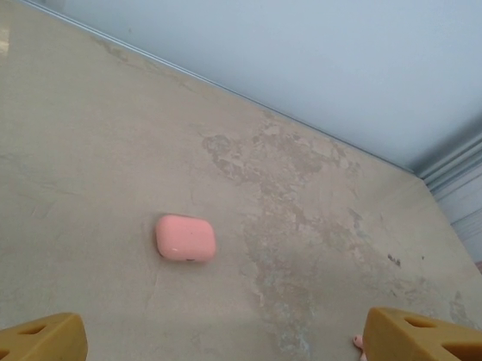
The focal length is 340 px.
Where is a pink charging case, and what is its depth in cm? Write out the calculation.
Position in the image: (184, 237)
Endpoints: (156, 237), (215, 239)
Apparent size = sqrt((215 - 156)^2 + (239 - 237)^2) = 59 px
Physical size: about 5.9 cm
Depth = focal length * physical size / apparent size = 340 * 5.9 / 59 = 34.0 cm
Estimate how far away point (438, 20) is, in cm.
60.3
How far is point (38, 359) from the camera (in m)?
0.070
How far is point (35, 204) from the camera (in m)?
0.277
